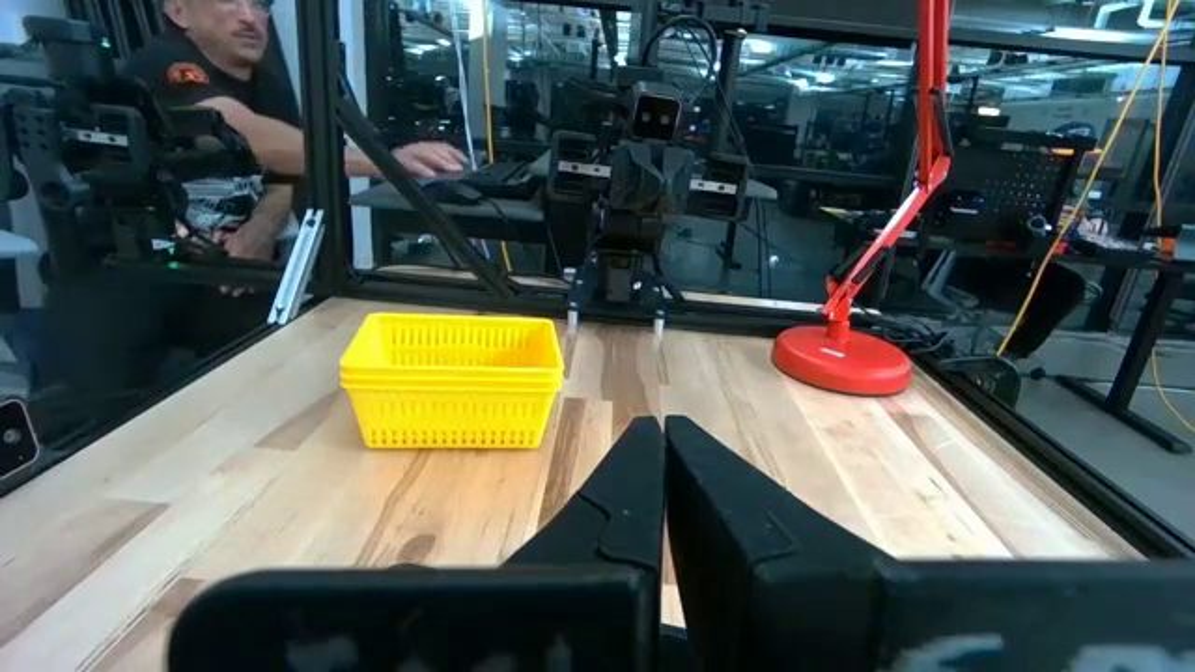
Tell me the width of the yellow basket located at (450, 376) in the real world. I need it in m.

0.149 m

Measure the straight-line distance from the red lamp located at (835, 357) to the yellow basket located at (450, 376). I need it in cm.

42.2 cm

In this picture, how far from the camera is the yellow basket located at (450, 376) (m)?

0.416 m

